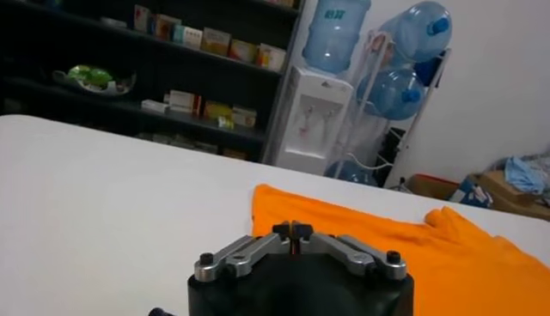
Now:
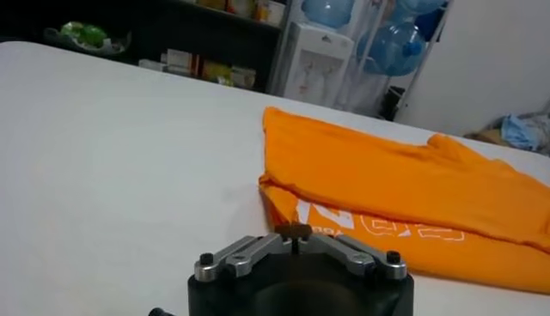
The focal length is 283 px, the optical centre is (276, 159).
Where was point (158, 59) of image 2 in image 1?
[161, 99]
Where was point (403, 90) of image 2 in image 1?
[404, 132]
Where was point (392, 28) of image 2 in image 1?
[391, 75]
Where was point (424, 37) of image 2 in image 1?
[423, 83]
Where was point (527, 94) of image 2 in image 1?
[528, 135]
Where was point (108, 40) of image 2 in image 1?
[113, 83]
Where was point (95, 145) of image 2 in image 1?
[64, 255]
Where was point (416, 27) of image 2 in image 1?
[414, 74]
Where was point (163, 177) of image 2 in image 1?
[132, 298]
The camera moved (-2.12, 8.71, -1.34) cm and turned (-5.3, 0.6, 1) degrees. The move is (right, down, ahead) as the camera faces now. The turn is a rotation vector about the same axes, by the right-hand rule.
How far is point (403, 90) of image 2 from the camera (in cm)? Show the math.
Same point in image 1: (404, 132)
Lens distortion: small
Corrected for the turn = (404, 132) rotated by (5.3, -0.6, -1) degrees = (401, 103)
Shift in y = 103 − 90 = 13 px
Pixels from centre = 103 − 159 = -56 px
Depth = (focal length × move down − pixels from centre × move ahead) / shift = (283 × 8.71 − (-56) × (-1.34)) / 13 = (2464.93 − 75.04) / 13 = 2389.89 / 13 = 183.8 cm
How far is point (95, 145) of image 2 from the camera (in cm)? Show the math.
Same point in image 1: (64, 255)
Lens distortion: small
Corrected for the turn = (64, 255) rotated by (5.3, -0.6, -1) degrees = (67, 231)
Shift in y = 231 − 145 = 86 px
Pixels from centre = 231 − 159 = 72 px
Depth = (focal length × move down − pixels from centre × move ahead) / shift = (283 × 8.71 − 72 × (-1.34)) / 86 = (2464.93 − (-96.48)) / 86 = 2561.41 / 86 = 29.8 cm
